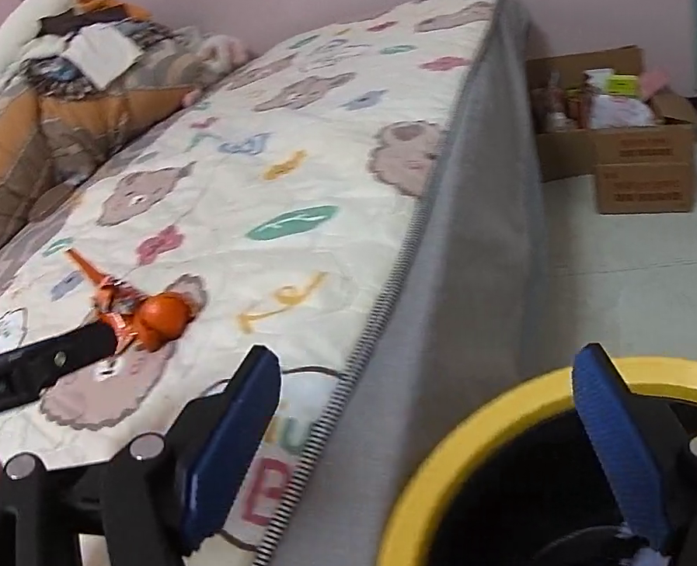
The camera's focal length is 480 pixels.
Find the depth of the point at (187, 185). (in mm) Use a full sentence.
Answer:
The photo places the point at (187, 185) at a depth of 751 mm.
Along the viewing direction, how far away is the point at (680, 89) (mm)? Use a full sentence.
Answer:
From the lens, the point at (680, 89) is about 1282 mm away.
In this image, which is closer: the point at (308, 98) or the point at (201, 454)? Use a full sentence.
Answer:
Between the point at (308, 98) and the point at (201, 454), the one that comes first in depth is the point at (201, 454).
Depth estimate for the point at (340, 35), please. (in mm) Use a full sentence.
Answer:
Relative to the camera, the point at (340, 35) sits at a depth of 1333 mm.
